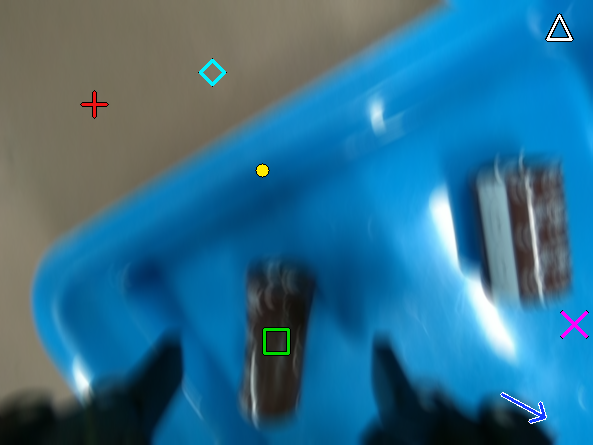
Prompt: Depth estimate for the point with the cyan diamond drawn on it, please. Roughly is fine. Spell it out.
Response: fifteen centimetres

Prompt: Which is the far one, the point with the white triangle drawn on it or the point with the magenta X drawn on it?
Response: the point with the magenta X drawn on it

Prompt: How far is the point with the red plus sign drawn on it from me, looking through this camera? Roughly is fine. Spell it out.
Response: sixteen centimetres

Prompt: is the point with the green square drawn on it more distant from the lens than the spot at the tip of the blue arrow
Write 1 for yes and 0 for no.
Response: 0

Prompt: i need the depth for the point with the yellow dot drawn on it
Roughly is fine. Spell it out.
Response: twelve centimetres

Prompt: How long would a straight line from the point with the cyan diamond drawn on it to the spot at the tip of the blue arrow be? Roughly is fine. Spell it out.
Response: twenty-one centimetres

